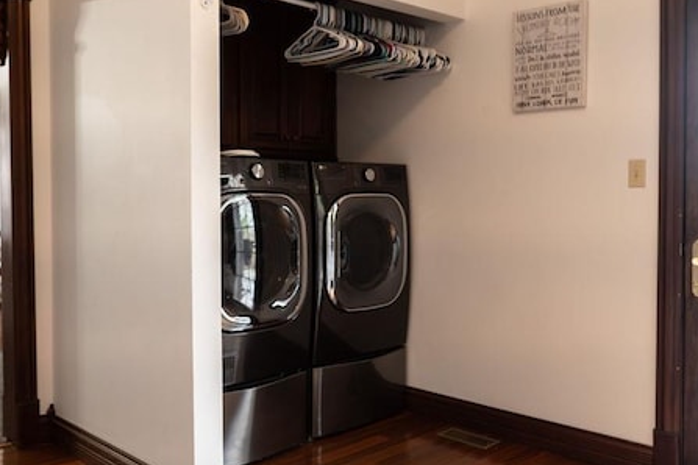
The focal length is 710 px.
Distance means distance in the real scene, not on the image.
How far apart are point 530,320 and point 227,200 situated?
57.6 inches

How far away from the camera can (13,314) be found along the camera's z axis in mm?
3236

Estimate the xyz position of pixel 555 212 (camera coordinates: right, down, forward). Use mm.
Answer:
(901, -86, 3138)

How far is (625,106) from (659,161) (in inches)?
10.6

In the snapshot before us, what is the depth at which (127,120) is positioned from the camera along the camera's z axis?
108 inches

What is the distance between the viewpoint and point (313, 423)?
331 centimetres

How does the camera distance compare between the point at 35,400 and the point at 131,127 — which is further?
the point at 35,400

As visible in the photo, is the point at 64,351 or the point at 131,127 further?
the point at 64,351

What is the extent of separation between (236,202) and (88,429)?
3.95 feet

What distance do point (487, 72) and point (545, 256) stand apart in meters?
0.90

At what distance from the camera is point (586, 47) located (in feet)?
9.90

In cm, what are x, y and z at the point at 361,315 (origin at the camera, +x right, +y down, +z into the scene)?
(6, 40, 345)

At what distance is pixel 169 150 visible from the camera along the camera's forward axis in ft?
8.26

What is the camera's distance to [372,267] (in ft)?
11.5

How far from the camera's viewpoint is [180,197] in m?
2.47

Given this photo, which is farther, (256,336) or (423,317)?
(423,317)

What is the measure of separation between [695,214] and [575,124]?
616 millimetres

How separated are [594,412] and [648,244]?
753 mm

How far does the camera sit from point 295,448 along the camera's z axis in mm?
3209

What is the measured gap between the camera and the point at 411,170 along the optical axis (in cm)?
370

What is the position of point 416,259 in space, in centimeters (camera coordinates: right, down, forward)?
(35, 14, 370)
